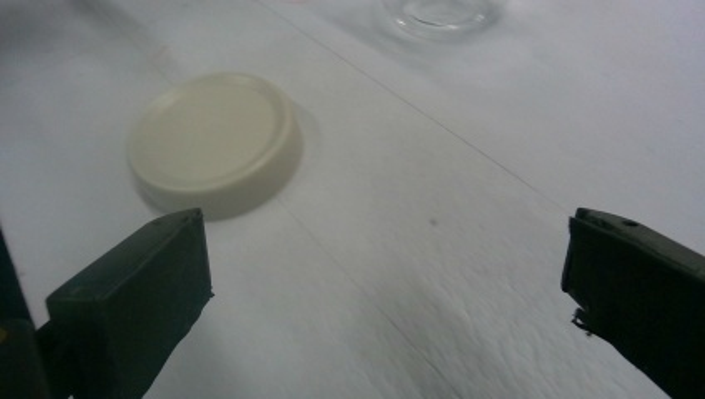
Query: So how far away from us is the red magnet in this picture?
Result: not in view
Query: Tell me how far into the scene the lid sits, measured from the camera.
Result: 171 mm
